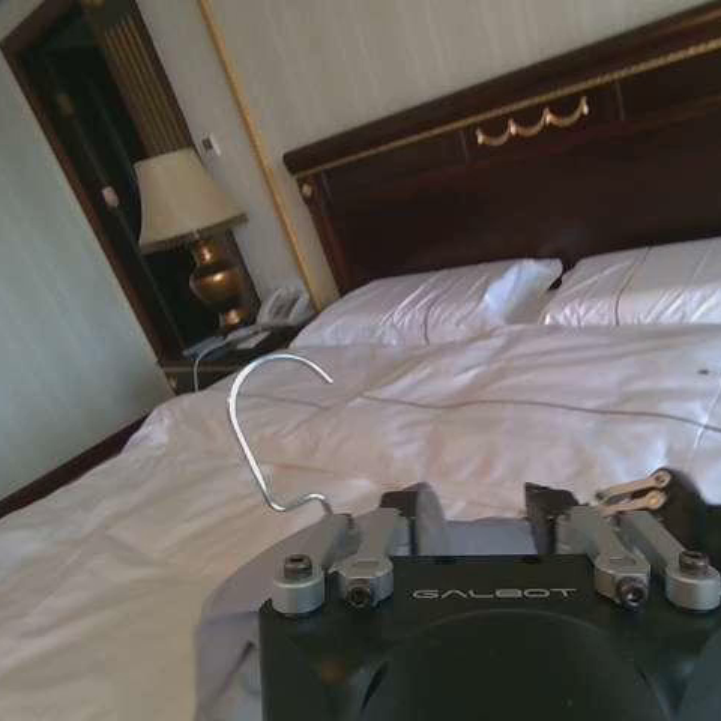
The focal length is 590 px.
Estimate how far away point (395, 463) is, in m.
0.986
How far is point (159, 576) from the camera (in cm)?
94.9
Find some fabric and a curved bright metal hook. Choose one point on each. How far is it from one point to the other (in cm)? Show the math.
Fabric: at (457, 304), depth ≈ 165.8 cm
Curved bright metal hook: at (293, 503), depth ≈ 98.7 cm
Difference in the image plane ≈ 49.8 cm
Depth difference = 165.8 − 98.7 = 67.1 cm
Total distance = √(difference in the image plane² + depth difference²) = √(49.8² + 67.1²) = 83.6 cm
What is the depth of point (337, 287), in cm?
235.1
